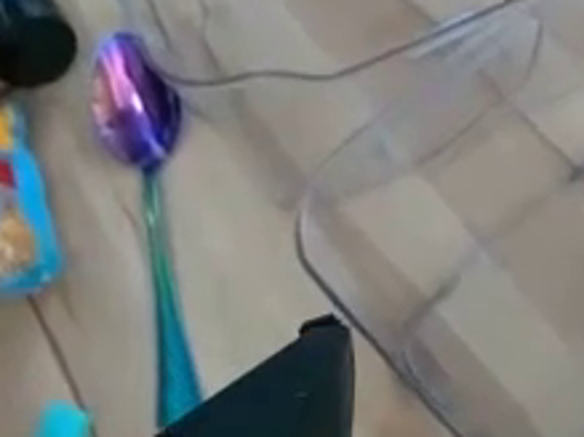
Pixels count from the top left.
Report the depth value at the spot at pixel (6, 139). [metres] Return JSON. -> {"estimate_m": 0.424}
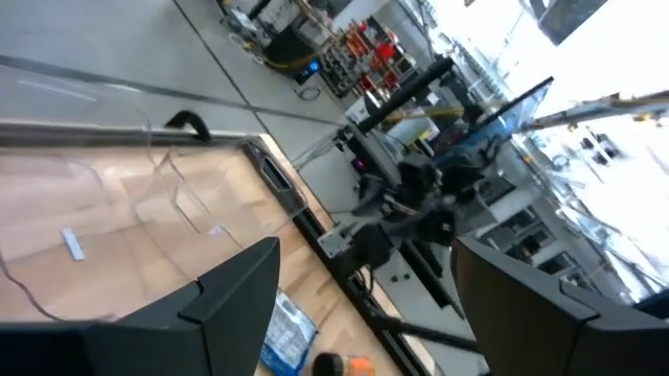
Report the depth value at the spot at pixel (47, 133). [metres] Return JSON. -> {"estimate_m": 0.402}
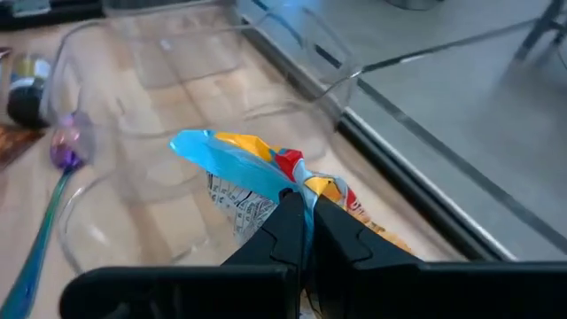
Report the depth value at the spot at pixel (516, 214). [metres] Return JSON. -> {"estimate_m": 1.318}
